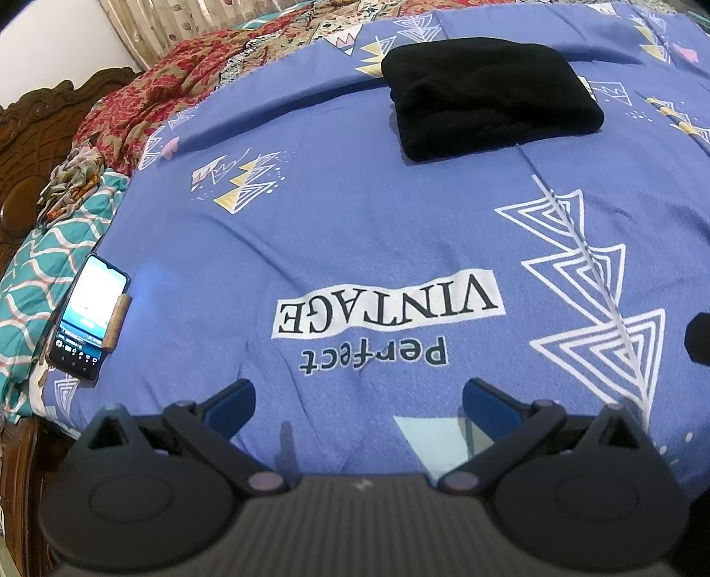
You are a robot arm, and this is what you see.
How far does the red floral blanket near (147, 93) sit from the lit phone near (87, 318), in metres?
0.741 metres.

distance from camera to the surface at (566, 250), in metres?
0.187 metres.

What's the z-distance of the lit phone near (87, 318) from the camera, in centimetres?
29.4 centimetres.

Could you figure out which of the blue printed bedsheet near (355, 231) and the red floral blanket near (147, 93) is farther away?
The red floral blanket.

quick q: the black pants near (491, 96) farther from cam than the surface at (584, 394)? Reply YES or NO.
YES.

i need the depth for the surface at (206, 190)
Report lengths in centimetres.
41.7 centimetres.

